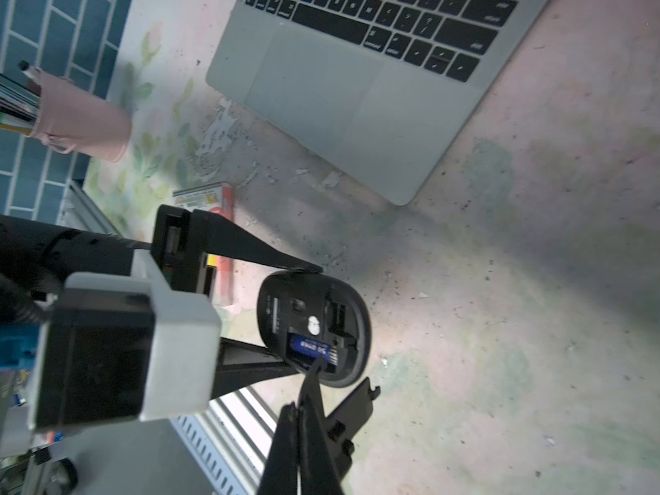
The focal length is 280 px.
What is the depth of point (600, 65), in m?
0.176
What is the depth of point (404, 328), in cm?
23.2
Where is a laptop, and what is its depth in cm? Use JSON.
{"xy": [369, 76], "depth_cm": 24.7}
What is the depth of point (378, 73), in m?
0.243
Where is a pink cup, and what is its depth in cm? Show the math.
Position in the image: (80, 122)
Opposite edges: (61, 153), (87, 92)
Size in pixels = √((87 − 61)² + (153 − 92)²) = 66 px
Physical size ≈ 9.8 cm
Depth = focal length × physical size ÷ size in pixels = 280 × 9.8 ÷ 66 = 41.6 cm
